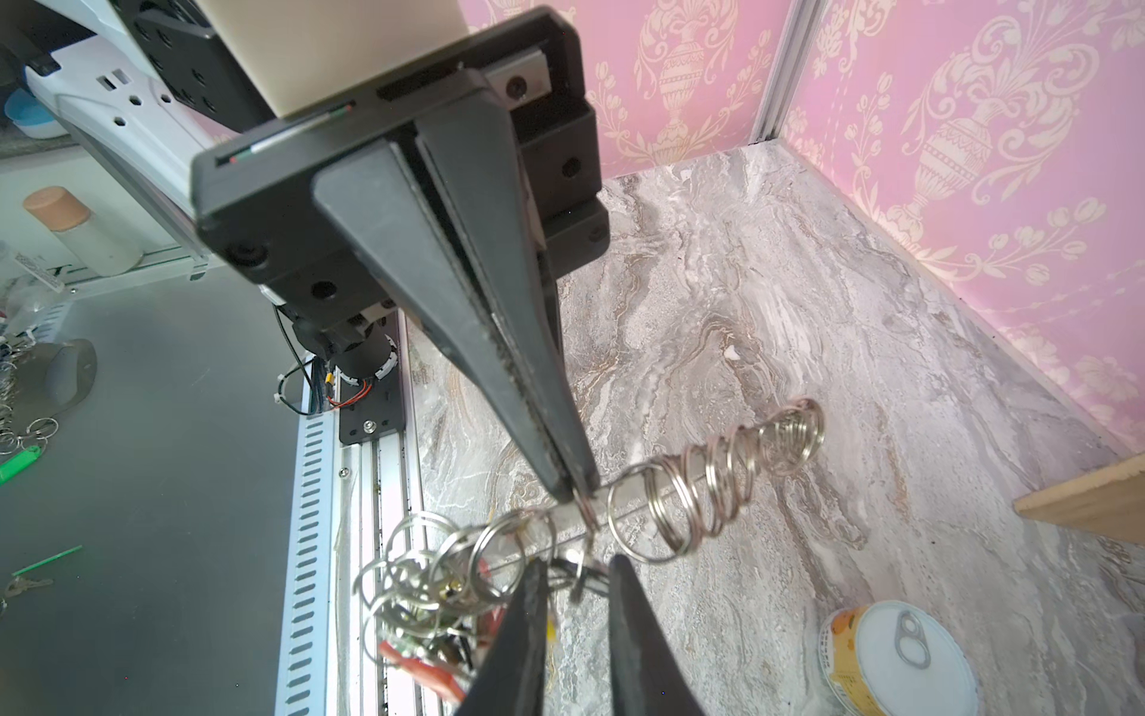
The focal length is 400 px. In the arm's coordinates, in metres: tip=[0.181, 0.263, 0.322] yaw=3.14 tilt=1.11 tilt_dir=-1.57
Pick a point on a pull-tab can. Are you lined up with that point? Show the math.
Pull-tab can: pixel (898, 657)
Spot straight below the gripper: (576, 644)
Gap right in the picture ~ 0.229 m
Gap up in the picture ~ -0.013 m
Picture right, in the arm's axes = (cos(yaw), sin(yaw)) = (cos(3.14), sin(3.14)) = (-1.000, 0.002)
Picture up, in the arm's axes = (-sin(yaw), cos(yaw)) = (-0.002, -1.000)
Move = gap right * picture right + gap up * picture up = 0.229 * (-1.000, 0.002) + (-0.013) * (-0.002, -1.000) = (-0.229, 0.013) m
Goal = tip + move = (0.181, 0.263) + (-0.229, 0.013) = (-0.048, 0.276) m
Length of the move = sqrt((-0.229)**2 + 0.013**2) = 0.229 m
Lined up (within 0.02 m)? 0.229 >= 0.02, so no
